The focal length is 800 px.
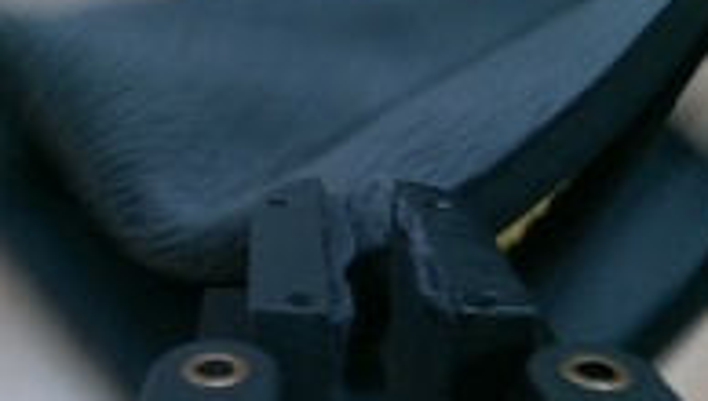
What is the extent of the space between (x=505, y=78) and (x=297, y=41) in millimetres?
57

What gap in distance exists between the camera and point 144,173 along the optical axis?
5.89 inches

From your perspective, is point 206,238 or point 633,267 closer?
point 206,238

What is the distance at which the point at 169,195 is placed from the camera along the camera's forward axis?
14.6 cm

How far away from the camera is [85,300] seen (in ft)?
0.56

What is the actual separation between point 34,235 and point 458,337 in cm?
13.1

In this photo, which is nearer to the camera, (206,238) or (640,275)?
(206,238)

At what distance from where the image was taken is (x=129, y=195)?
147 millimetres

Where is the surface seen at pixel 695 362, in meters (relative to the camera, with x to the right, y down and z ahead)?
(0.089, 0.043, 0.216)

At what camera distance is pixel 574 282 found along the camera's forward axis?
0.708 feet

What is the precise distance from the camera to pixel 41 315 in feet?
0.56

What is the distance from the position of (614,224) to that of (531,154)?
9.4 centimetres

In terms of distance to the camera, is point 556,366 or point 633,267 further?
point 633,267

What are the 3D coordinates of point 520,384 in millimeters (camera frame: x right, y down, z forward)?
(15, 17, 75)

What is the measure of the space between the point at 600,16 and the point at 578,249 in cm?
7.0

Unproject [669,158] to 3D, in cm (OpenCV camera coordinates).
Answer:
(9.8, -1.3, 26.0)

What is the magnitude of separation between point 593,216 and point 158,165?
132mm

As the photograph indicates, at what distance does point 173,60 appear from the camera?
0.18 meters

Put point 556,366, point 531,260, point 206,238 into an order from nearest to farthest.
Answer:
point 556,366
point 206,238
point 531,260

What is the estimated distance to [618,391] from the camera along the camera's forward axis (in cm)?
7.0

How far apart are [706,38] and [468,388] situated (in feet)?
0.44

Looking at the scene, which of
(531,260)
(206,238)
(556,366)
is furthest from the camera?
(531,260)

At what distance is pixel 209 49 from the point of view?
19.0 cm
